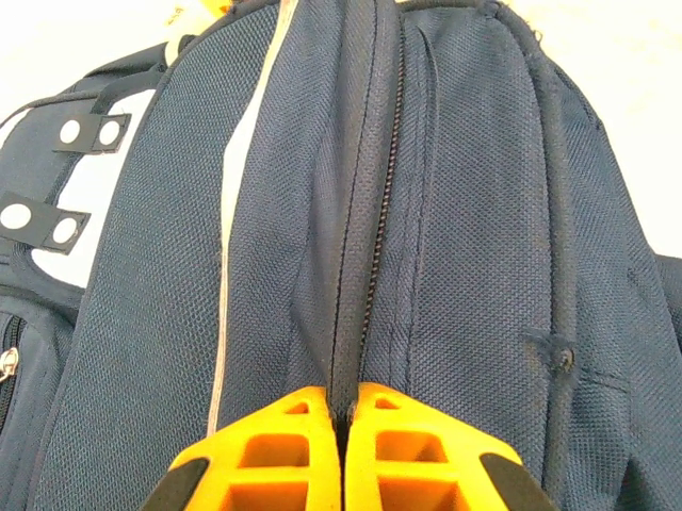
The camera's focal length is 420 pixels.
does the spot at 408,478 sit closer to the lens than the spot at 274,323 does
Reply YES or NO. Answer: YES
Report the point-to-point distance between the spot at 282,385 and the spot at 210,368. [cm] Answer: 2.1 cm
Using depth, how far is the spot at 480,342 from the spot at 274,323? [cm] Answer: 5.0 cm
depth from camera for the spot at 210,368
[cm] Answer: 11.1 cm
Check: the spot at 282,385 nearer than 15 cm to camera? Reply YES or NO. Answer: YES
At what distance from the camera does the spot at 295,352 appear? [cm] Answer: 10.4 cm
